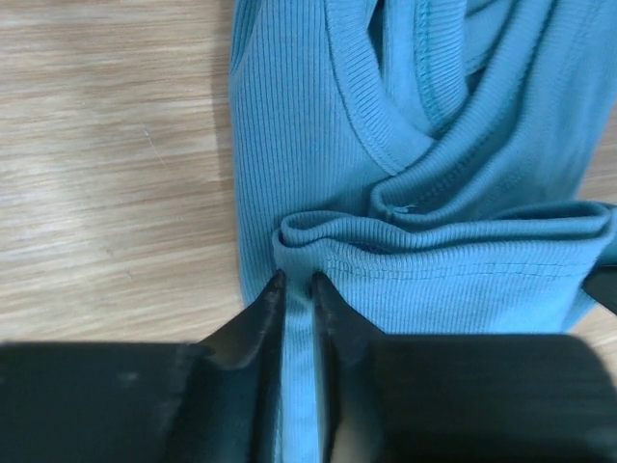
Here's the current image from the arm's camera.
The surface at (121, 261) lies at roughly 5.5 in from the camera.
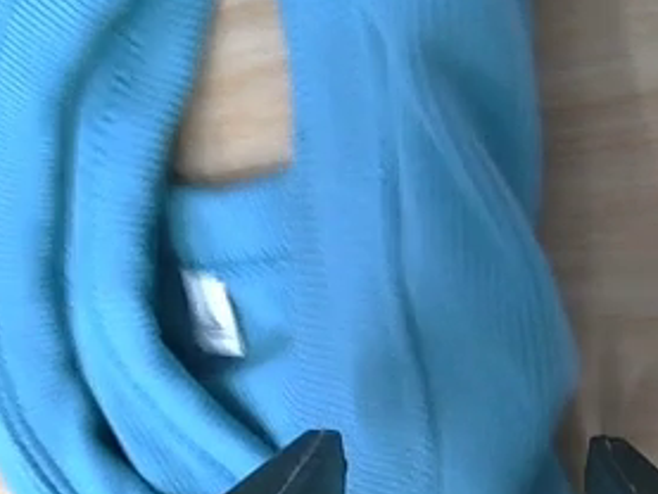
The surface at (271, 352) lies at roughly 7.1 in from the camera.
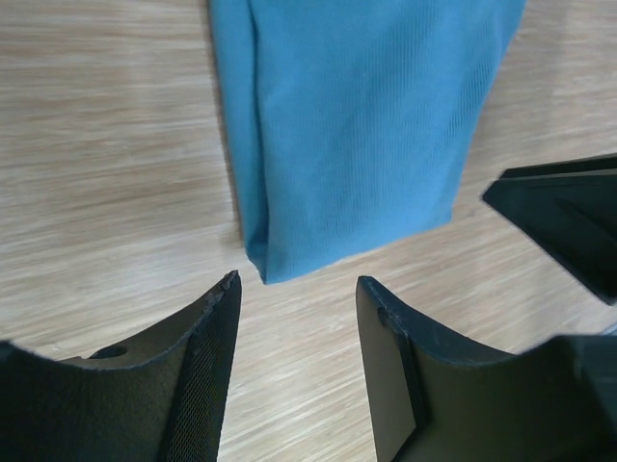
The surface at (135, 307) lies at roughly 7.5 in from the camera.
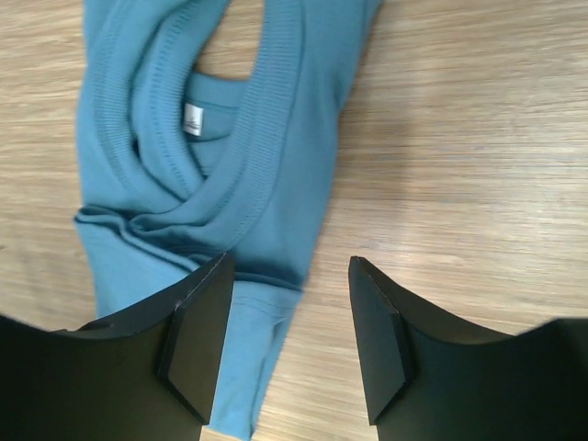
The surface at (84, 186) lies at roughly 9.1 in from the camera.
